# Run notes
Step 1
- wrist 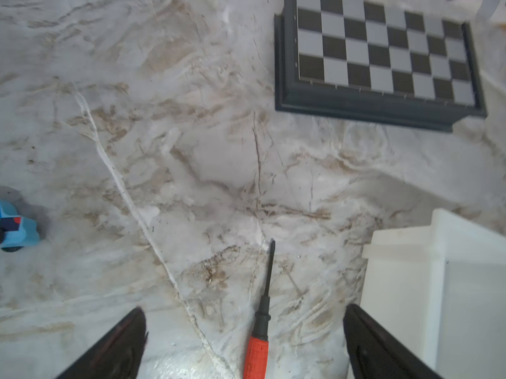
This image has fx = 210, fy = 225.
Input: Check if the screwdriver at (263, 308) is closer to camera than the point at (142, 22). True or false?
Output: true
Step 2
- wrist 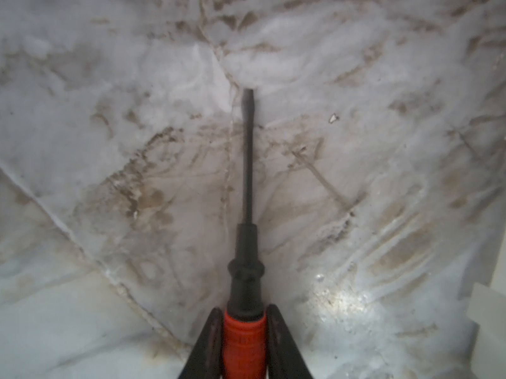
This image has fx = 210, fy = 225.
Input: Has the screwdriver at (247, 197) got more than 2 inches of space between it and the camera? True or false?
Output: true
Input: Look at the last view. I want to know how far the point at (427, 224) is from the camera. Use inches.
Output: 3.5 inches from the camera.
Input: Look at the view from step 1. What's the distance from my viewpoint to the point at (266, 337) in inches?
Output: Around 7.4 inches.
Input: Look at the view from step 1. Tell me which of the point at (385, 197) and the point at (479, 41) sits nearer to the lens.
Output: The point at (385, 197) is the nearer one.
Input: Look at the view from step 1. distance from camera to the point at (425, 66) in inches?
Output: It's about 10.2 inches away.
